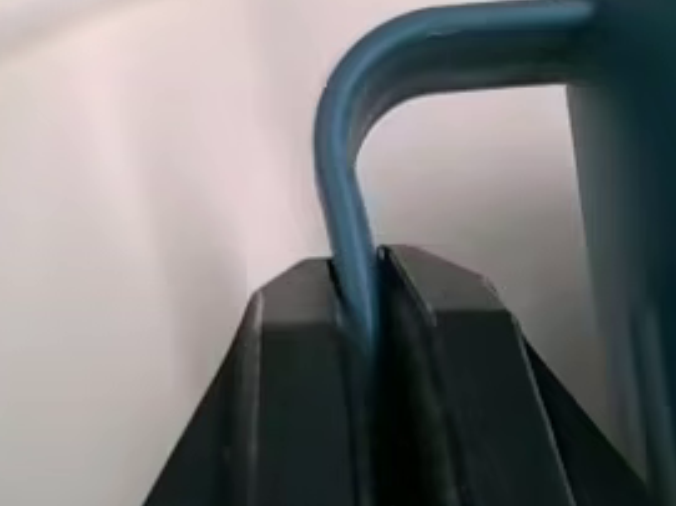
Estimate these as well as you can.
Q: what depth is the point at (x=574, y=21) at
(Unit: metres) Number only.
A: 0.087
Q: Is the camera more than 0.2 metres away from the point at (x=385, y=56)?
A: no
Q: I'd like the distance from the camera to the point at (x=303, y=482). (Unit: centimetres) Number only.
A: 6.4
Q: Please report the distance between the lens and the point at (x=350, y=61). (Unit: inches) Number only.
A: 3.5
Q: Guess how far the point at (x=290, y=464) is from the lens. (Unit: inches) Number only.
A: 2.5
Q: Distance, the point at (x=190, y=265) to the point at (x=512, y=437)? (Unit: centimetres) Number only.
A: 10.1
